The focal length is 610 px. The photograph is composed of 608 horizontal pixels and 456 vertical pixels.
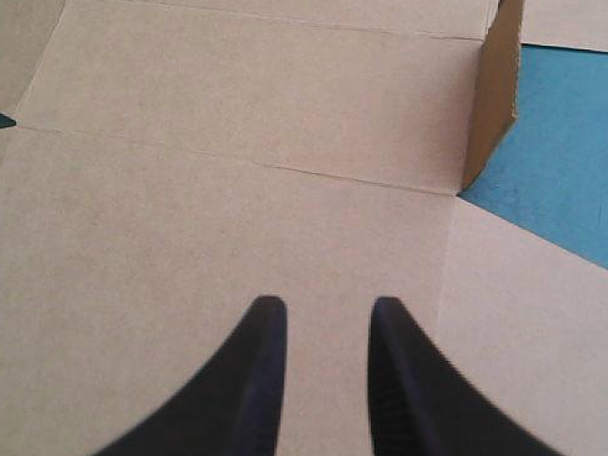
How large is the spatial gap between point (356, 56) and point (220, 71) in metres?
0.084

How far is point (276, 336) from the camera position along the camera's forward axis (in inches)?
4.12

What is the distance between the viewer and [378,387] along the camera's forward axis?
0.349ft

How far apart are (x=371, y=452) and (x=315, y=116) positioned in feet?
0.599

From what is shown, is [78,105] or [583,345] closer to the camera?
[583,345]

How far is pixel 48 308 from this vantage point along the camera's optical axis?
35.5 centimetres

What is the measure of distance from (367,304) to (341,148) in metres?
0.089

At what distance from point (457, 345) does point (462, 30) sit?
0.181 metres

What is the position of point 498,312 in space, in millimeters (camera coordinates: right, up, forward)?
(99, -43, 314)

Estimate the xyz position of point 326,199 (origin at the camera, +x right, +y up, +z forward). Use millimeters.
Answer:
(13, 16, 342)

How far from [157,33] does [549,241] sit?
0.266 m

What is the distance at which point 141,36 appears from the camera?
388 mm

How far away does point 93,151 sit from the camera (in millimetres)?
374

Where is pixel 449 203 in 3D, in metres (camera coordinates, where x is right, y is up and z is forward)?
(0.079, 0.013, 0.330)

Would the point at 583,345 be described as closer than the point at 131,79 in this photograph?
Yes

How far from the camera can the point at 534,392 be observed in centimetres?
30.3

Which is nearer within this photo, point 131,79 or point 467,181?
point 467,181

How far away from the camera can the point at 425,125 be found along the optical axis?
1.123 feet

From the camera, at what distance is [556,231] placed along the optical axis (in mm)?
319

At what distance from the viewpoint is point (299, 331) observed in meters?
0.328

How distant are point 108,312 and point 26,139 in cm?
12.5
